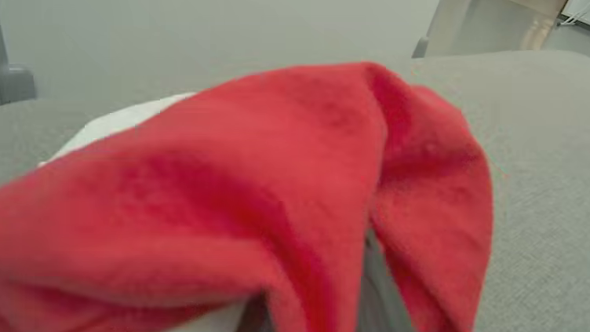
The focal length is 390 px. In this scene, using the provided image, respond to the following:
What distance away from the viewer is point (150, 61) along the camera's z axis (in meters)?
0.627

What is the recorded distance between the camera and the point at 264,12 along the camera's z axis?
0.691 metres

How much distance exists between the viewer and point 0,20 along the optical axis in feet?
1.577

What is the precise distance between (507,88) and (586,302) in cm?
30.2

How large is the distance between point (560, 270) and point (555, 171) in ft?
0.389

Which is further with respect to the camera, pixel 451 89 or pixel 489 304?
pixel 451 89

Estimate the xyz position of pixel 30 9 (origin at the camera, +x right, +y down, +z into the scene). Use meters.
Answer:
(-0.340, -0.201, 0.493)

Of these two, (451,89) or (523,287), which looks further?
(451,89)

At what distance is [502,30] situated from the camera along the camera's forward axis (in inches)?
92.20

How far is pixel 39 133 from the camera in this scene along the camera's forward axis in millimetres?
246

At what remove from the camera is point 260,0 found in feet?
2.202

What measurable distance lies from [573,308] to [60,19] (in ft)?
2.055

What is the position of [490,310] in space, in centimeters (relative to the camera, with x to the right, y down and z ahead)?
(9.7, 7.2, 18.8)

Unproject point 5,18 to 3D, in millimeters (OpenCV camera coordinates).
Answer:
(-365, -186, 482)

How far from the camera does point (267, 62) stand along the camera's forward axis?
2.509 ft

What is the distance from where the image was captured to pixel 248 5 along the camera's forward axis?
0.665 metres

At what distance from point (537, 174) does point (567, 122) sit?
0.481 feet

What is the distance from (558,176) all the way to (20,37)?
0.633 metres

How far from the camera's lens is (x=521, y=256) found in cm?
22.1

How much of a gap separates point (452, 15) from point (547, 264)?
8.299 feet
